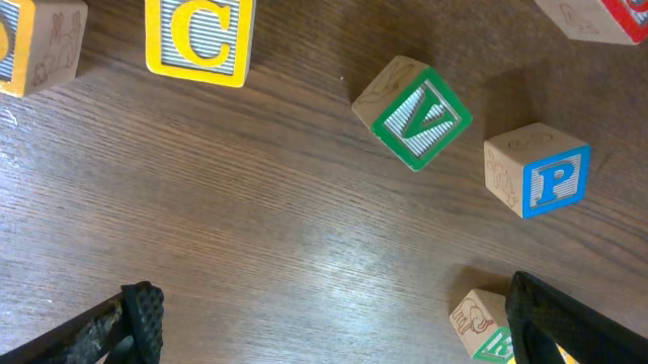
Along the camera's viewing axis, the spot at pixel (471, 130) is 16.2 cm out.
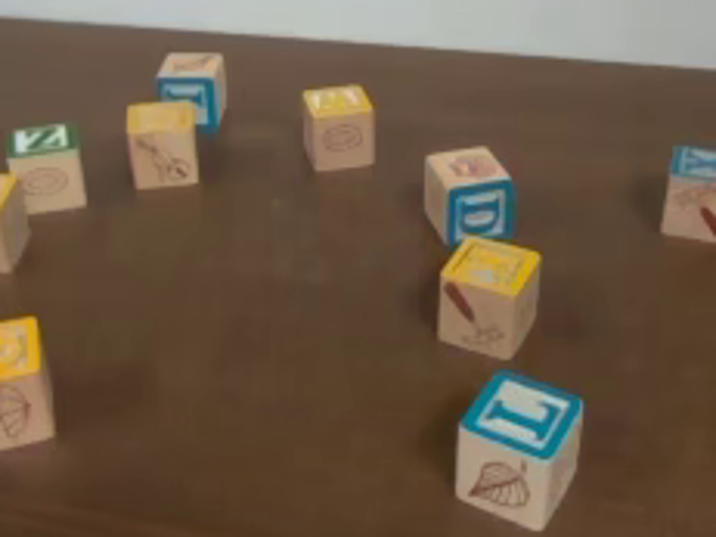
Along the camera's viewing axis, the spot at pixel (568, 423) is 30.6 cm out.
